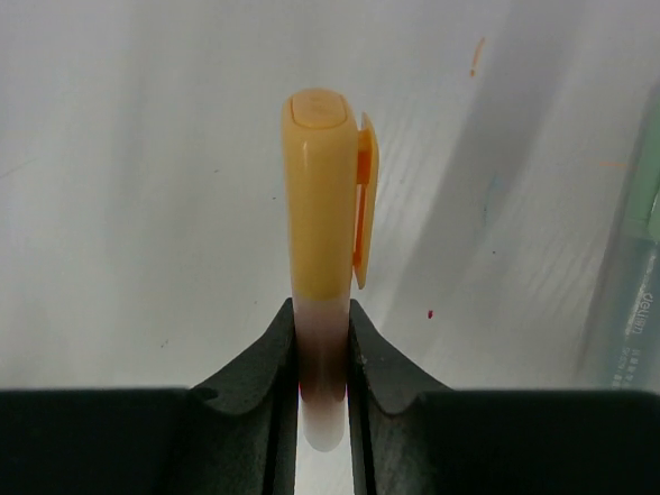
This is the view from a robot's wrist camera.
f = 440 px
the surface at column 385, row 220 depth from viewpoint	17.4 cm.
Distance (the surface at column 282, row 283, the surface at column 428, row 138)	8.8 cm.
the surface at column 282, row 283 behind the surface at column 617, row 17 (depth)	6.3 cm.
farther from viewpoint the surface at column 276, row 446 vs the surface at column 143, row 363	The surface at column 143, row 363.
depth reading for the surface at column 428, row 138	16.3 cm.
the surface at column 531, row 127 depth (from camera)	14.9 cm.
